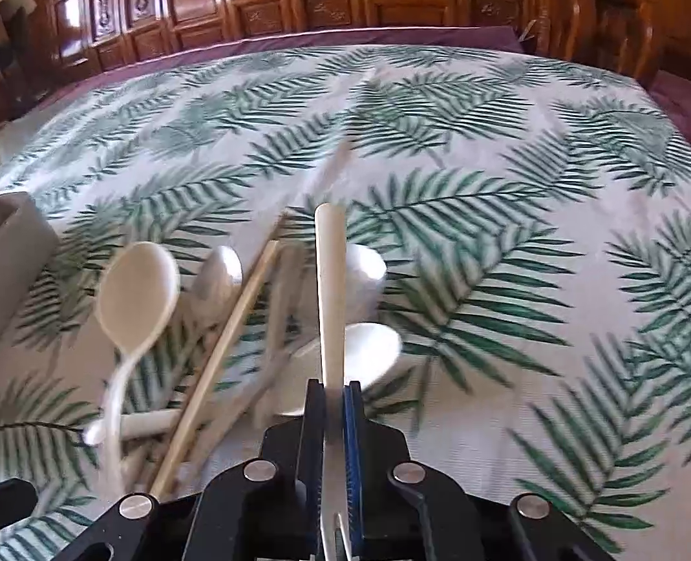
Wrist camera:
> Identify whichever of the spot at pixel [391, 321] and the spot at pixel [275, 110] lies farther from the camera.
The spot at pixel [275, 110] is more distant.
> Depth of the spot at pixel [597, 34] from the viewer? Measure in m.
0.422 m from the camera.
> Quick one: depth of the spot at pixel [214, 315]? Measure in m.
About 0.194 m from the camera.
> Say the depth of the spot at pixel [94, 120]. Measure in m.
0.468 m from the camera.
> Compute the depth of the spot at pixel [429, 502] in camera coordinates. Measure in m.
Roughly 0.068 m.
